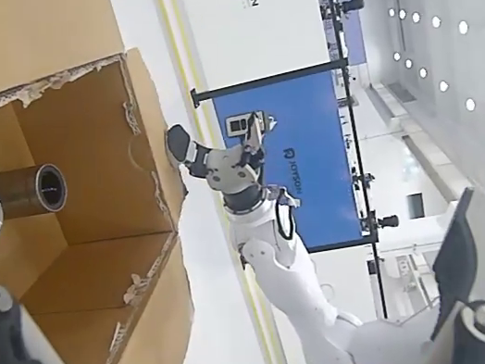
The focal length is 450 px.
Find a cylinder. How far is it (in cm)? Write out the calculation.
Pixel: (26, 191)
Edges: (19, 168), (28, 215)
Span in pixels = sqrt((28 - 19)^2 + (215 - 168)^2) = 48 px
Real span: about 4.8 cm
Distance from the camera = focal length * real span / span in pixels = 450 * 4.8 / 48 = 45.0 cm
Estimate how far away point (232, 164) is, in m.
0.62
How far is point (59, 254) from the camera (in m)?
0.57
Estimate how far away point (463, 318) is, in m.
0.08
